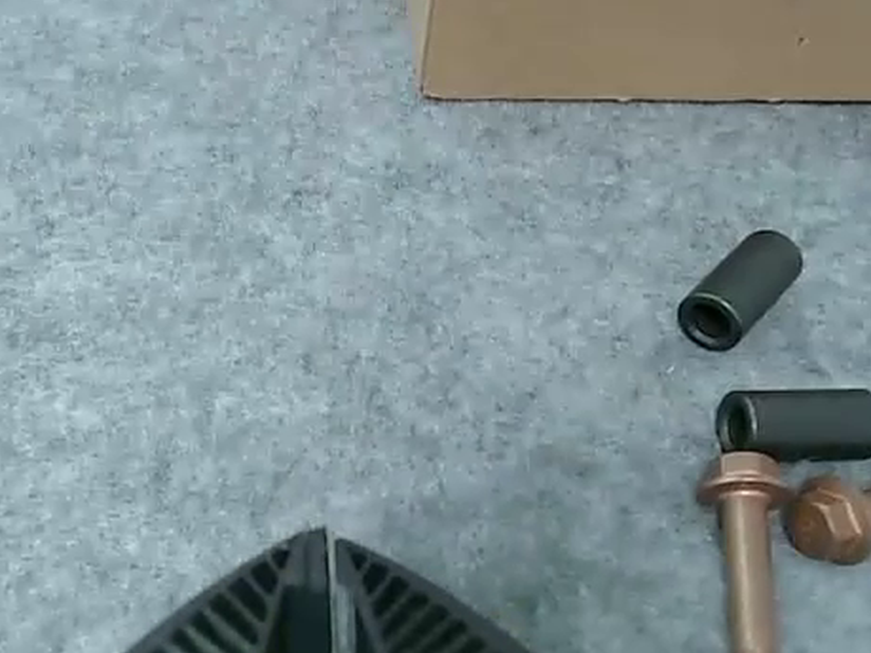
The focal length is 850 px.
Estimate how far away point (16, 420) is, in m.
0.205
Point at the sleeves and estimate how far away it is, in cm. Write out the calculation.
Position in the image: (741, 291)
Opposite edges: (692, 341), (788, 238)
Apparent size = √((788 − 692)² + (341 − 238)²) = 141 px
Actual size ≈ 3.8 cm
Distance = focal length × actual size ÷ apparent size = 850 × 3.8 ÷ 141 = 22.9 cm
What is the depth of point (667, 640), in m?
0.189
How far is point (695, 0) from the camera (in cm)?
25.2
